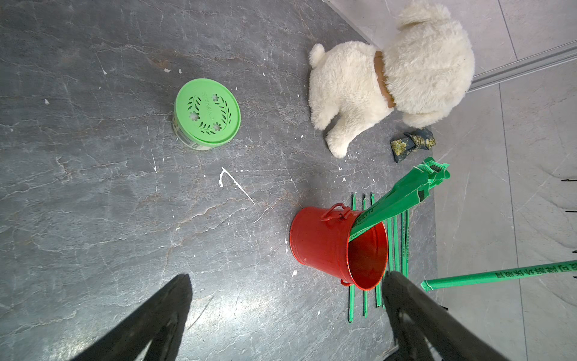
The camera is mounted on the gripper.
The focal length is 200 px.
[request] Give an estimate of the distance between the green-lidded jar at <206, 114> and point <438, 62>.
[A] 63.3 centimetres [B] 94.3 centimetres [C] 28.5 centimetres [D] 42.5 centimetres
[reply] [C]
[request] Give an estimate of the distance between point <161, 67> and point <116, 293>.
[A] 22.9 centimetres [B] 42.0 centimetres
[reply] [A]
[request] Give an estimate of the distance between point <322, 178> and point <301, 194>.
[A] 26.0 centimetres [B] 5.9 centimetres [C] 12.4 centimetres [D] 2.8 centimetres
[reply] [B]
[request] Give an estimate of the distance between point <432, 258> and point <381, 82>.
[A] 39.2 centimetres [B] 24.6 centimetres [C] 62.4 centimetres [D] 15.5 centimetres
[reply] [C]
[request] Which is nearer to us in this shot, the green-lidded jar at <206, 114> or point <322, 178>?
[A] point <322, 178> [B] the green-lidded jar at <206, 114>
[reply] [B]
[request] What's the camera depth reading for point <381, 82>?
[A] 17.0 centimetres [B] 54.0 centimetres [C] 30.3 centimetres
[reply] [C]
